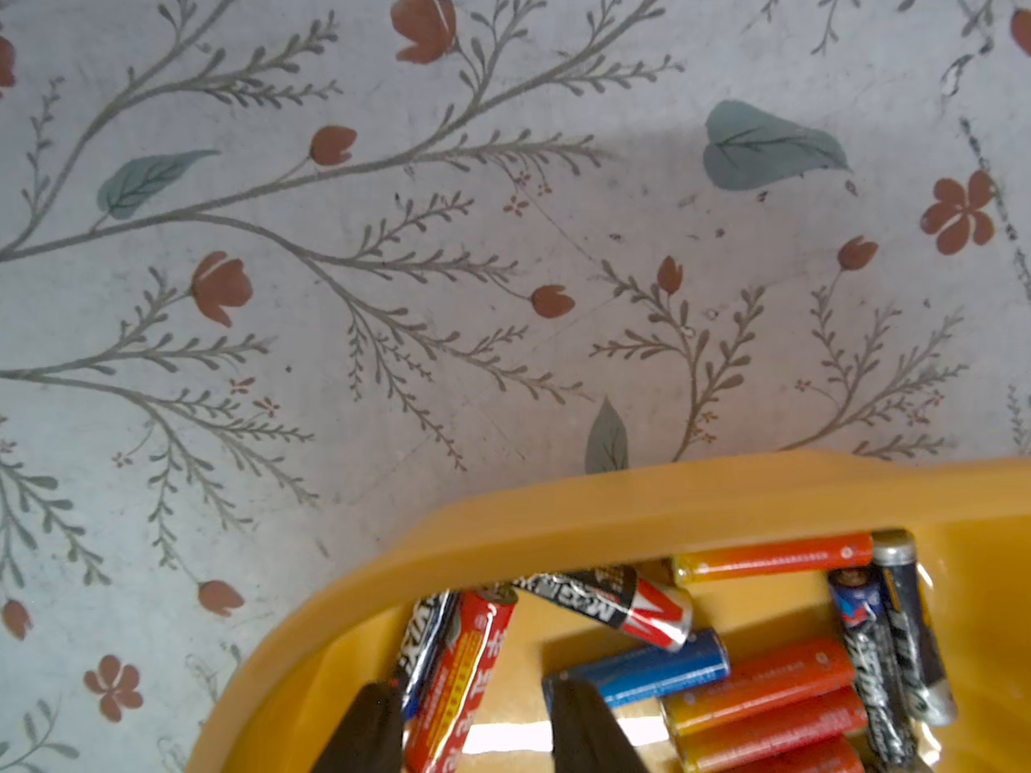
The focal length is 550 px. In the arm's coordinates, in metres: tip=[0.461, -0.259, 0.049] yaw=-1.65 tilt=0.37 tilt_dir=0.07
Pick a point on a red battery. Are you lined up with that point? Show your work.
Red battery: pixel (459, 688)
Going straight down, the gripper lands at: (501, 614)
Offset right in the picture ~ -0.010 m
Offset up in the picture ~ -0.017 m
Picture right, in the arm's axes = (cos(yaw), sin(yaw)) = (cos(-1.65), sin(-1.65)) = (-0.079, -0.997)
Picture up, in the arm's axes = (-sin(yaw), cos(yaw)) = (0.997, -0.079)
Move = offset right * picture right + offset up * picture up = -0.010 * (-0.079, -0.997) + (-0.017) * (0.997, -0.079) = (-0.016, 0.011) m
Goal = tip + move = (0.461, -0.259) + (-0.016, 0.011) = (0.445, -0.248) m
Distance to move = sqrt((-0.016)**2 + 0.011**2) = 0.019 m
Lined up (within 0.02 m)? 0.019 < 0.02, so yes
